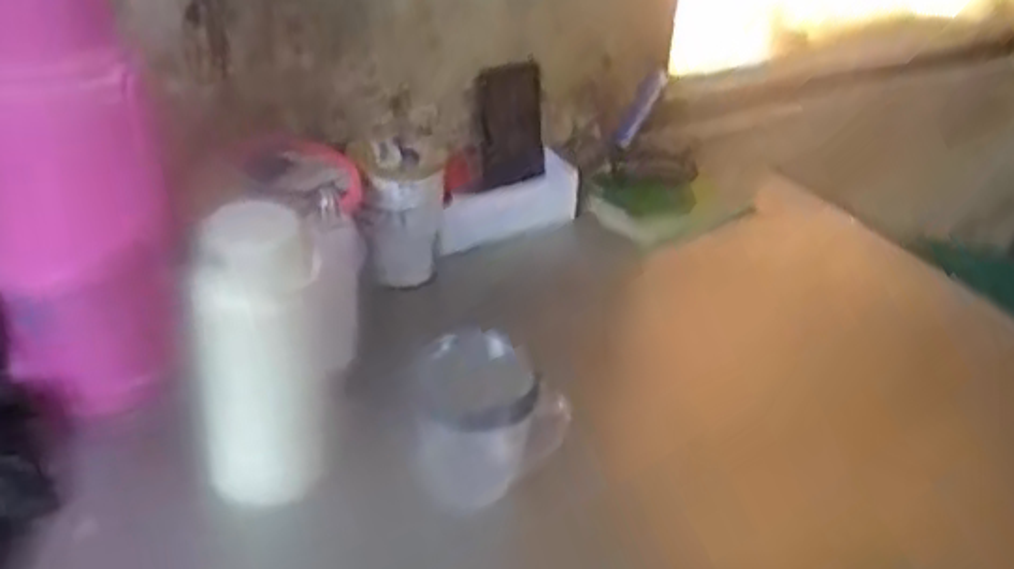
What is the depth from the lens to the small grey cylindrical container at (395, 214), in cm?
107.6
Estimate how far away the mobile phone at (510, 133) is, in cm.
126.8
